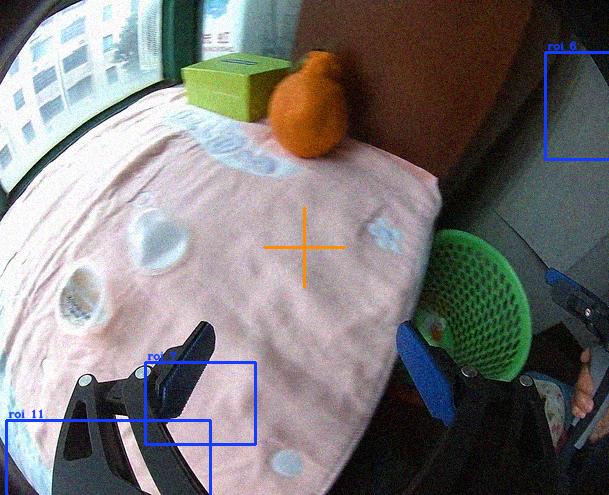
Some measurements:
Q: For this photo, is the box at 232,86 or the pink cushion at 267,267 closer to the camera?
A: The closer one is the pink cushion.
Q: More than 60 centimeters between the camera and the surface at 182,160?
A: No.
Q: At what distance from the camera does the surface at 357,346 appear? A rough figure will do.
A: 17 centimeters from the camera.
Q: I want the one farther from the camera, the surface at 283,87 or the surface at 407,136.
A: I think the surface at 407,136.
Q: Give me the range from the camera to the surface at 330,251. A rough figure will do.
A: The depth is 22 centimeters.
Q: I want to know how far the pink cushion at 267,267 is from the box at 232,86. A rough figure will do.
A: It comes to 30 centimeters.
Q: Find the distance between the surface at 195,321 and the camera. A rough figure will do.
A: That's 17 centimeters.
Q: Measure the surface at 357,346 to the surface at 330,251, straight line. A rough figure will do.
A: 9 centimeters
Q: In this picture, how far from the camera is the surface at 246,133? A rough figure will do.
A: 31 centimeters or so.
